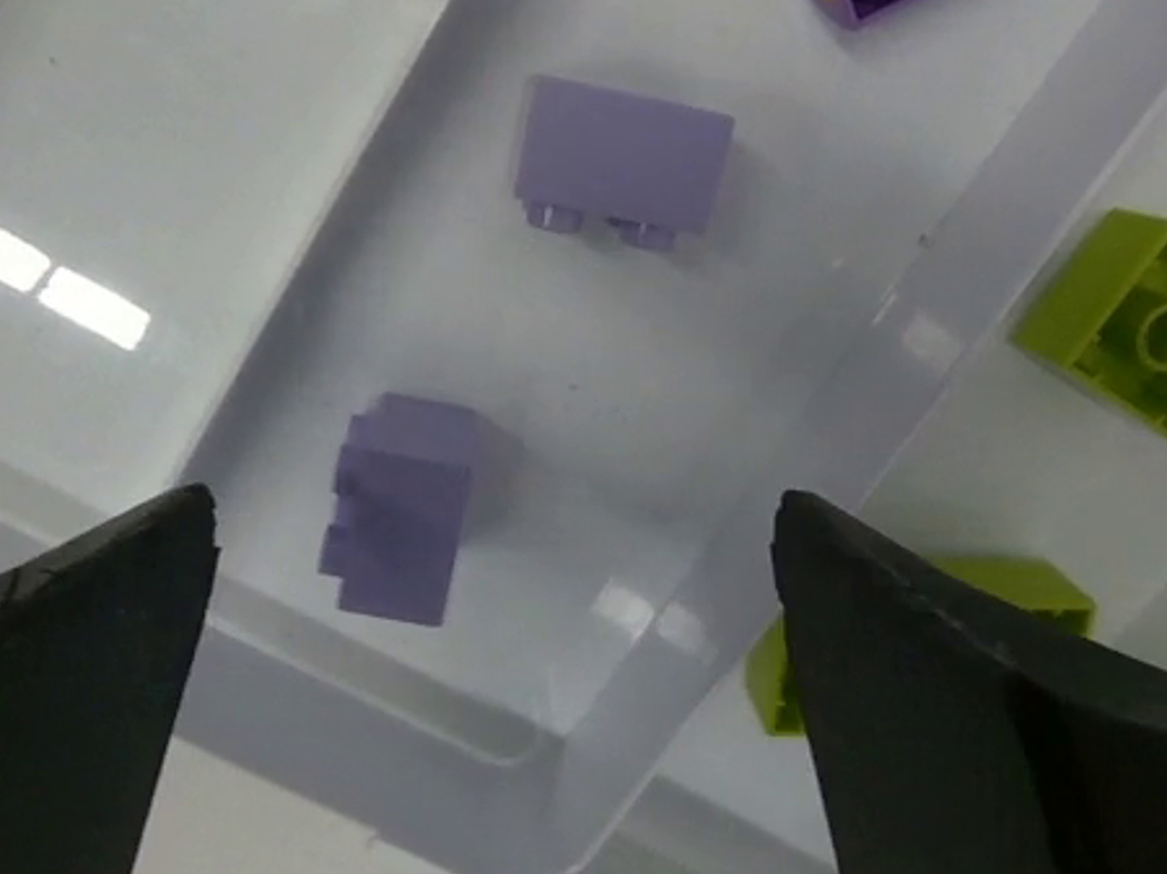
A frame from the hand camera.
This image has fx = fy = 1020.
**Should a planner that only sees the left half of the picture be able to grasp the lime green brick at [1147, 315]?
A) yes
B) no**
B

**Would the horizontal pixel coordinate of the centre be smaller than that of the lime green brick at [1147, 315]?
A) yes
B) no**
A

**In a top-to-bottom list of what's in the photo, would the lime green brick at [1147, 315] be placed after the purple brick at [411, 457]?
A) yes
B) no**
B

